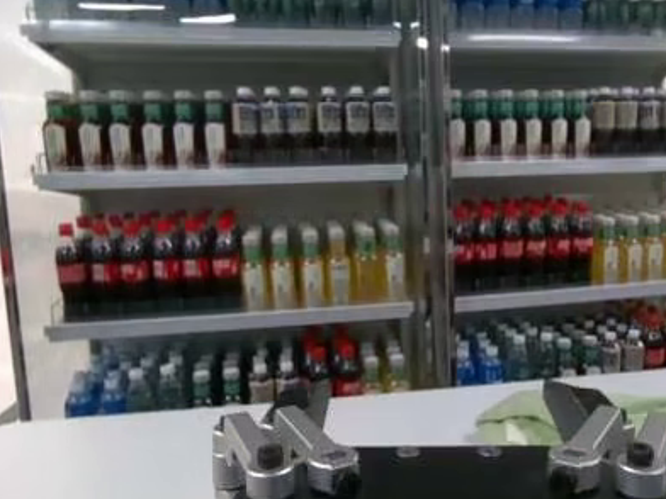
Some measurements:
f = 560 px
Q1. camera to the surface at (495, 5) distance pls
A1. 149cm

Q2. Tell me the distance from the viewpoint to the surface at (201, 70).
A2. 166cm

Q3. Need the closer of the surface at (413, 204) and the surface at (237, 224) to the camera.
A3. The surface at (413, 204)

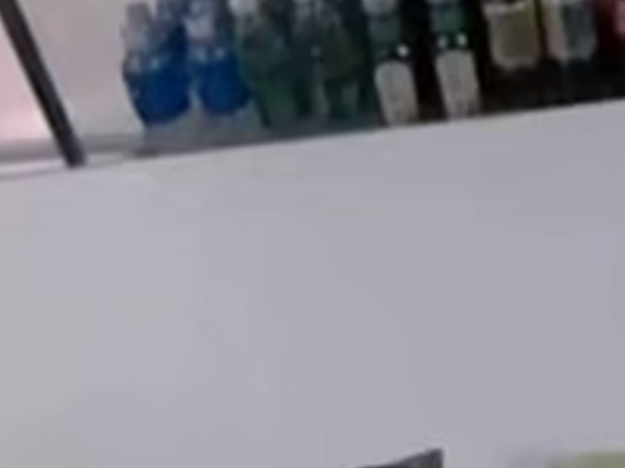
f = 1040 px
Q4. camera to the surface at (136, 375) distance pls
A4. 31cm

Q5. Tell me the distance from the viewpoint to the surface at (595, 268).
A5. 29cm

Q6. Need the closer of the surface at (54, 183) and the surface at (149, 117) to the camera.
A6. The surface at (54, 183)

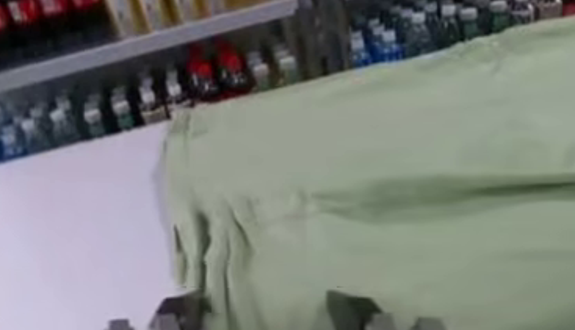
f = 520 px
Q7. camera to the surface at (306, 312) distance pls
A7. 24cm

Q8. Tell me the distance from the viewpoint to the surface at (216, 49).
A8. 141cm

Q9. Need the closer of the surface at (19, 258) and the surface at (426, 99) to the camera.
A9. The surface at (19, 258)

